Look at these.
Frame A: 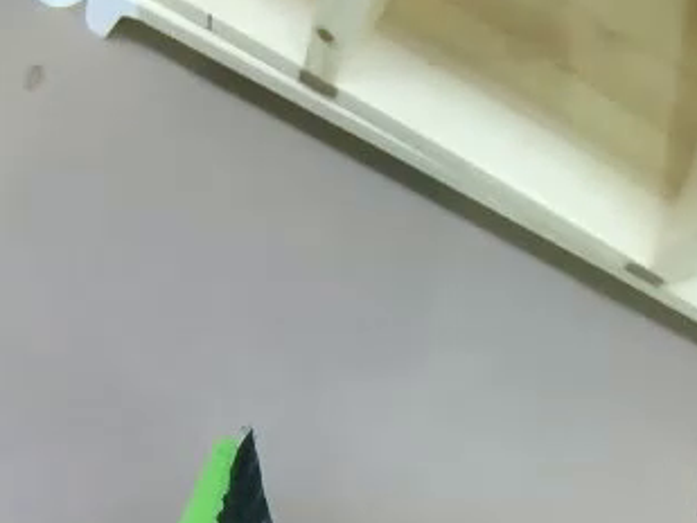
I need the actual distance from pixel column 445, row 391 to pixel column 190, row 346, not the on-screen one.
Close to 13.4 cm.

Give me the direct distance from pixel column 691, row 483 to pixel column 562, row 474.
Roughly 8.2 cm in a straight line.

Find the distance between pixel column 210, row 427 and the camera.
Roughly 40.1 cm.

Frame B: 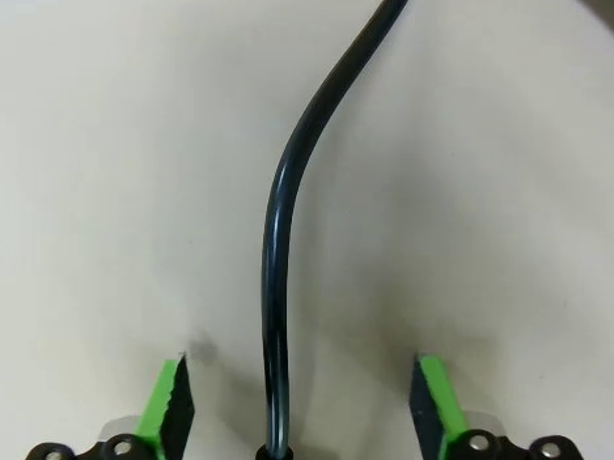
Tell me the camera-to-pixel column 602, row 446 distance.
It's about 14.1 cm away.

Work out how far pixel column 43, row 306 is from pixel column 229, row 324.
8.1 cm

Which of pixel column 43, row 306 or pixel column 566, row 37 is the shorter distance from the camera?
That would be pixel column 566, row 37.

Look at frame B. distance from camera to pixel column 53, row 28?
It's 15.8 cm away.

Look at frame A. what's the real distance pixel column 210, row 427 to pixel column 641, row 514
About 23.9 cm, straight-line.

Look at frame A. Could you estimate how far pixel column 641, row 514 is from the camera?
Depth: 41.9 cm.

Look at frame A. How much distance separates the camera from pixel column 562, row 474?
The depth is 42.0 cm.

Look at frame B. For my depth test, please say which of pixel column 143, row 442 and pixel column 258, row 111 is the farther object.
My answer is pixel column 258, row 111.

